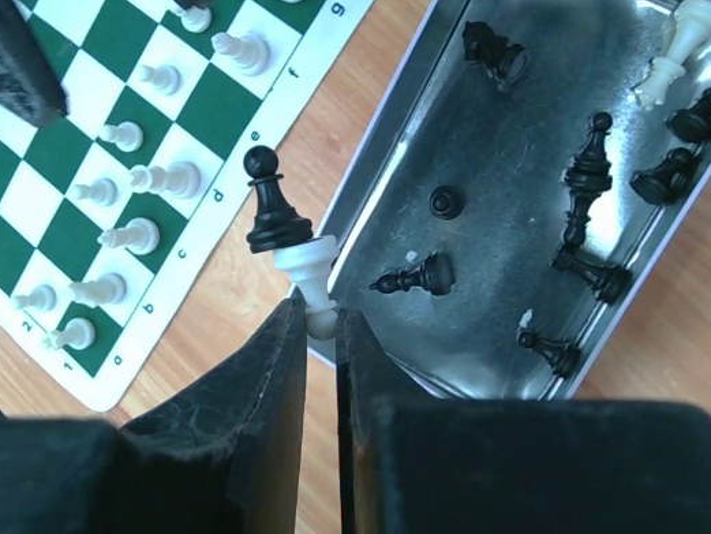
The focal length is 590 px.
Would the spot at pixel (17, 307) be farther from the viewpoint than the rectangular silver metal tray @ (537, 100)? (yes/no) Yes.
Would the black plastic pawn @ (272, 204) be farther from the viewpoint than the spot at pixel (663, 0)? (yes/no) No.
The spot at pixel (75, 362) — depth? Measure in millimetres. ~337 millimetres.
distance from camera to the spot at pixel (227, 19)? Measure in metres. ~0.291 metres.
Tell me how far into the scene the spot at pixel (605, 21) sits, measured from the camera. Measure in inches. ~9.6 inches.
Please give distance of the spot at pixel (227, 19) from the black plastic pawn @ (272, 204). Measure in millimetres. ~197 millimetres.
